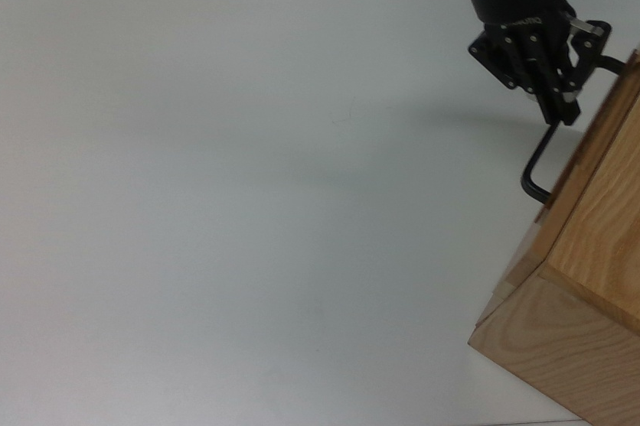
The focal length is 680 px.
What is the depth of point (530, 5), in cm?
54.4
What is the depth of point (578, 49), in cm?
56.2
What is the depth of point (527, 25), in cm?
58.0
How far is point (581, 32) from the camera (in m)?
0.557
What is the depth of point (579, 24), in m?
0.562
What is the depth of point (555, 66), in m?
0.592
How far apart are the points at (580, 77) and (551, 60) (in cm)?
2.9
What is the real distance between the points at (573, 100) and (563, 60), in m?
0.042
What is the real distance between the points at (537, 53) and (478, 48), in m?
0.066
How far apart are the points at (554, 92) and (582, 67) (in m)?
0.044
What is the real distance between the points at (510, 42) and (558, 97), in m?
0.070
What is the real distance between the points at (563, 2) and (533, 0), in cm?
3.2
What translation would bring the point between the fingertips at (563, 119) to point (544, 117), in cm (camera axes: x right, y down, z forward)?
-1.9, -0.2, -0.2
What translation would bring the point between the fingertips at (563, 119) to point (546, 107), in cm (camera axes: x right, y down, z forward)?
-2.0, -1.1, -1.2
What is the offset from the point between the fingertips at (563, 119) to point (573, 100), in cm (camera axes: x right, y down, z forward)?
0.1, -1.6, -2.5
